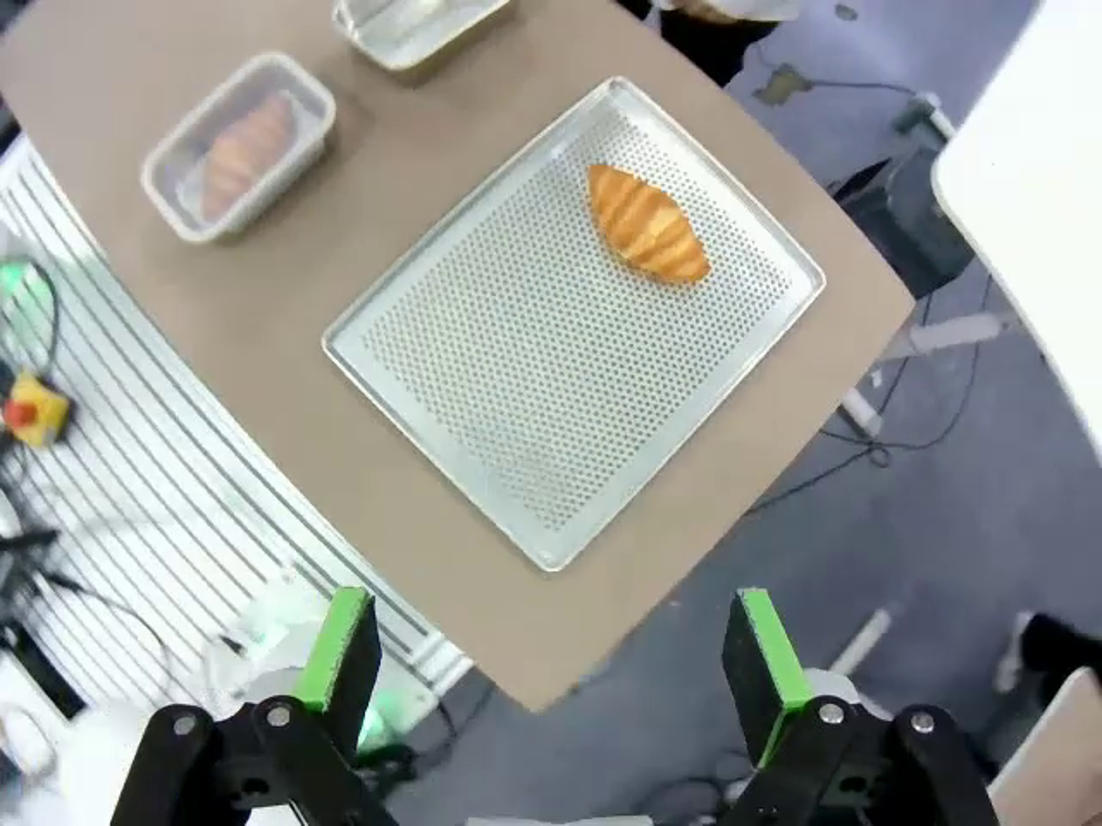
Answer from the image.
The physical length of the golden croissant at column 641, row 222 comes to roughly 5.7in.
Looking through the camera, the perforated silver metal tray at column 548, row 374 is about 22.6in away.
